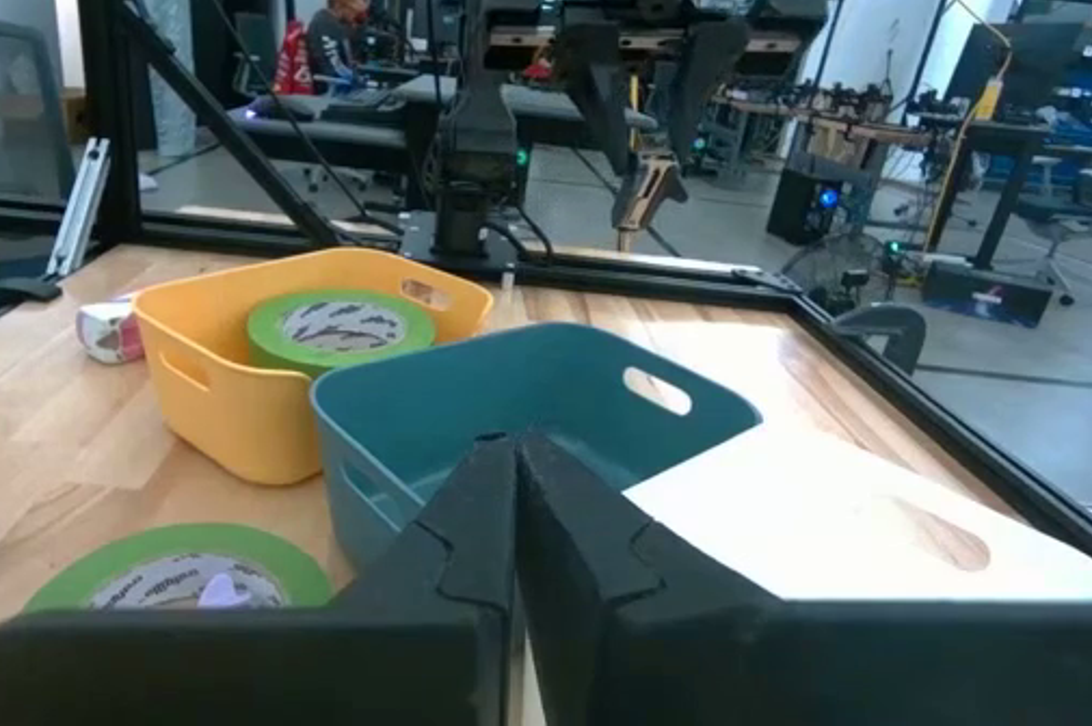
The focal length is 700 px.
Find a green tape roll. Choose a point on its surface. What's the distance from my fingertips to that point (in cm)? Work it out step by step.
Where the fingertips would meet: pixel (518, 459), depth ≈ 10.9 cm
Green tape roll: pixel (318, 329), depth ≈ 43.4 cm
Forward = object depth - fingertip depth = 43.4 - 10.9 = 32.5 cm
Right of the fingertips ≈ -9.2 cm
Down from the fingertips ≈ -2.5 cm
Total distance = sqrt(forward^2 + right^2 + down^2) = sqrt(32.5^2 + (-9.2)^2 + (-2.5)^2) = 33.9 cm
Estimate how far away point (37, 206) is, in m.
0.747
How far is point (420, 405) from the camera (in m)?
0.385
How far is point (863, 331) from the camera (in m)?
0.666
